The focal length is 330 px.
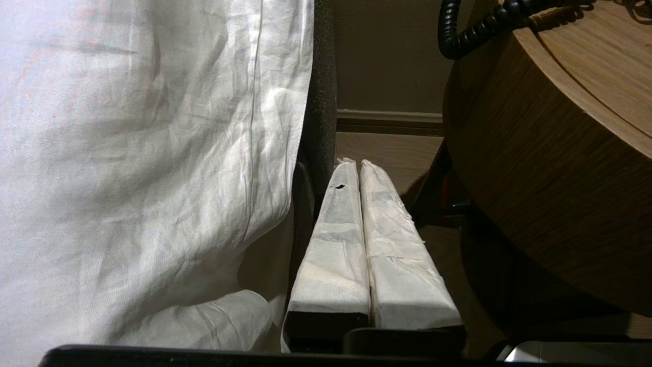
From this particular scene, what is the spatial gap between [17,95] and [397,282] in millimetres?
158

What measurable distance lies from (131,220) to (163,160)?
0.034m

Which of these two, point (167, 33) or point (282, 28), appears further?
point (282, 28)

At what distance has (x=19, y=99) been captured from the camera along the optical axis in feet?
0.418

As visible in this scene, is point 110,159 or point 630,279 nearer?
point 110,159

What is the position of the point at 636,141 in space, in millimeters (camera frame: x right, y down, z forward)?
(167, -24, 180)

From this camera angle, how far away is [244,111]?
0.220m

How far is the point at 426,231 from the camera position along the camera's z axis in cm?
79.1

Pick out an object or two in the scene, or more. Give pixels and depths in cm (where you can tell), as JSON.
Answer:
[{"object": "white sheet", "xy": [143, 153], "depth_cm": 15.6}, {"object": "coiled cord", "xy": [473, 27]}]

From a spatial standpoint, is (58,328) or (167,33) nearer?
(58,328)

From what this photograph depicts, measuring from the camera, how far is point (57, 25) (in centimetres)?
13.8

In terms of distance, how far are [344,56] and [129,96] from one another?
24.47 inches

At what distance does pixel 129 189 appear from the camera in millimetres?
149

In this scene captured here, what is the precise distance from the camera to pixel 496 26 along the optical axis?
0.736 feet

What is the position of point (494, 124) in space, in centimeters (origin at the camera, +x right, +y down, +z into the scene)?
(13.3, -5.1, 26.9)

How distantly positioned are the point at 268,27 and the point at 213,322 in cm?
19.1

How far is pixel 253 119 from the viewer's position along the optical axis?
0.224 meters

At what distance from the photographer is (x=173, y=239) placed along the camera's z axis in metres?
0.160
